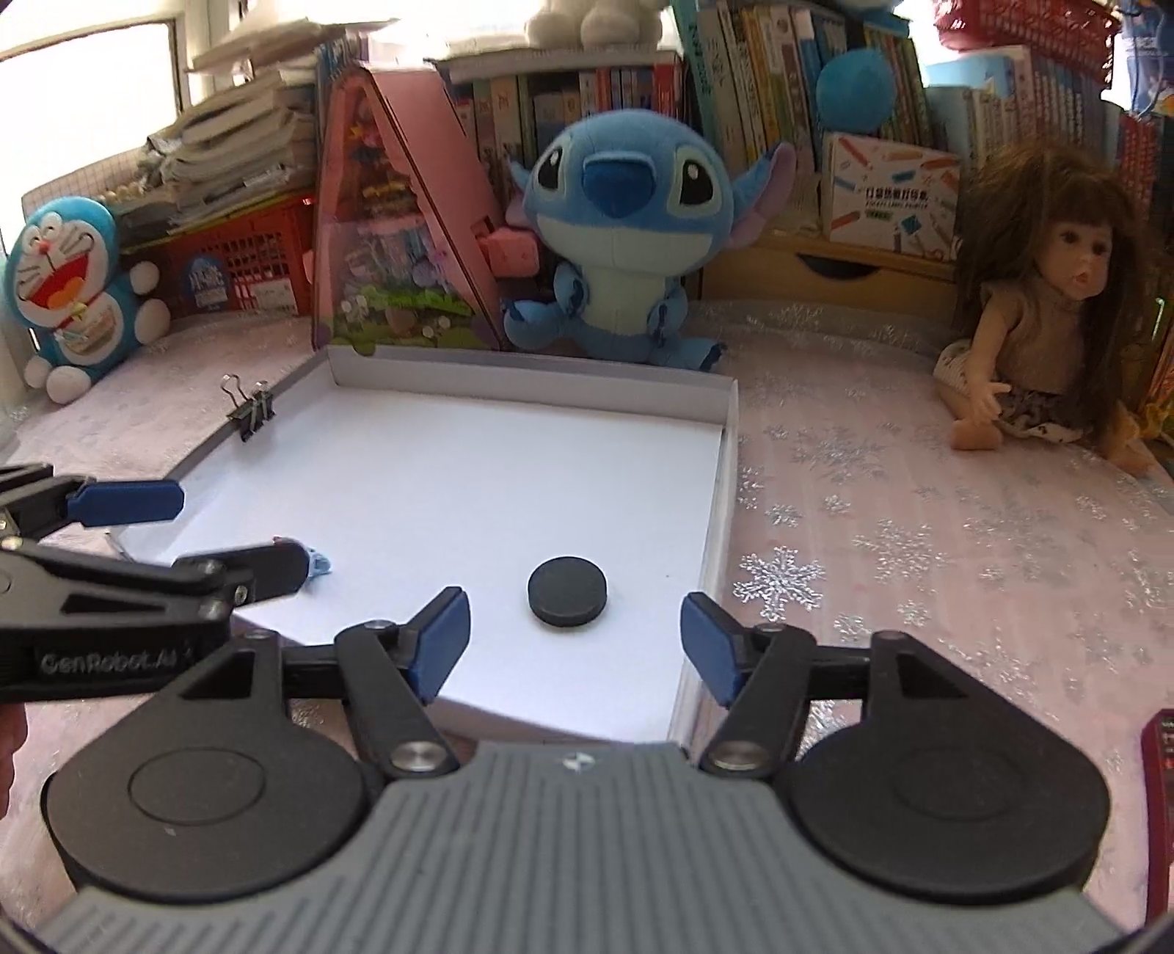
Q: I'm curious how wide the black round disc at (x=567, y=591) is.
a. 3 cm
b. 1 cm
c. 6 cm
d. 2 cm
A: a
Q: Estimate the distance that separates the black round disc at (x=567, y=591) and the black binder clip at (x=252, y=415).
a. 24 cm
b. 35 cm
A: a
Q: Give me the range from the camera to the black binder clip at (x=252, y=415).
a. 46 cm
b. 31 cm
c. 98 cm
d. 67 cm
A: b
